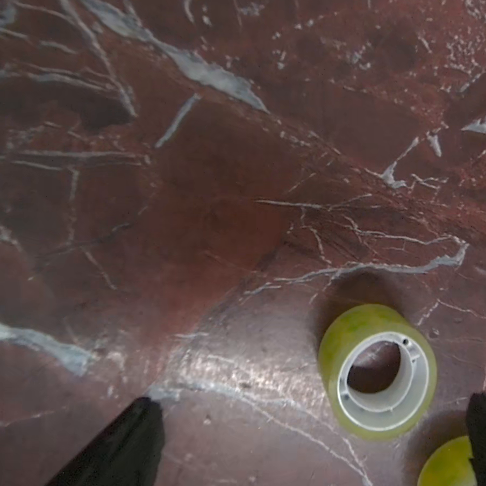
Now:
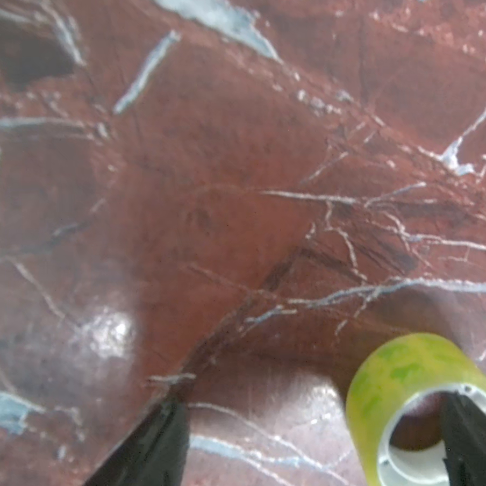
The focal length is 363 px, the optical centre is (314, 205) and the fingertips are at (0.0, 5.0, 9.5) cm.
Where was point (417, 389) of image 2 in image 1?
[365, 337]
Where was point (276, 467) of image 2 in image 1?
[266, 406]
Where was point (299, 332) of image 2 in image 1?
[282, 302]
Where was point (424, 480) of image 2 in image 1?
[377, 410]
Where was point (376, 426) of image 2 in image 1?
[336, 366]
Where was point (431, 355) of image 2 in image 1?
[377, 315]
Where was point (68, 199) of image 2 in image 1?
[122, 206]
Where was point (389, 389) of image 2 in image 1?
[345, 338]
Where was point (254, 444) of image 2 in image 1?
[249, 387]
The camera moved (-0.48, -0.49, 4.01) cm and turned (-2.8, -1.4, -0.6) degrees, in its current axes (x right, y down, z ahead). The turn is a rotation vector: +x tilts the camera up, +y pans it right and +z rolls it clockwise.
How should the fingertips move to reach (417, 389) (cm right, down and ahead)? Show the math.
In image 1: (365, 337)
Lens distortion: small
Without the rotation = (365, 337) rotated by (2.8, 1.4, 0.6) degrees = (372, 318)
Disparity in y = 318 - 389 = -71 px
Pixels from centre = 318 - 205 = 113 px
Depth = (focal length · move down - pixels from centre · move ahead) / disparity = (363 · (-0.49) - 113 · 4.01) / (-71) = (-177.87 - 453.13) / (-71) = -631 / (-71) = 8.9 cm
Right of the camera ≈ 2.5 cm
Down from the camera ≈ 4.2 cm
Offset = (right, down, depth) - fingertips = (2.5, 4.2, 8.9) - (0.0, 5.0, 9.5) = (2.5, -0.8, -0.6) cm
Between the fingers? maybe
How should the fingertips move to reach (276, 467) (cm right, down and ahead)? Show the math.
In image 1: (266, 406)
Lens distortion: small
Without the rotation = (266, 406) rotated by (2.8, 1.4, 0.6) degrees = (274, 382)
Disparity in y = 382 - 467 = -85 px
Pixels from centre = 382 - 205 = 177 px
Depth = (focal length · move down - pixels from centre · move ahead) / disparity = (363 · (-0.49) - 177 · 4.01) / (-85) = (-177.87 - 709.77) / (-85) = -887.64 / (-85) = 10.4 cm
Right of the camera ≈ -1.1 cm
Down from the camera ≈ 7.1 cm
Offset = (right, down, depth) - fingertips = (-1.1, 7.1, 10.4) - (0.0, 5.0, 9.5) = (-1.1, 2.1, 0.9) cm
Between the fingers? no
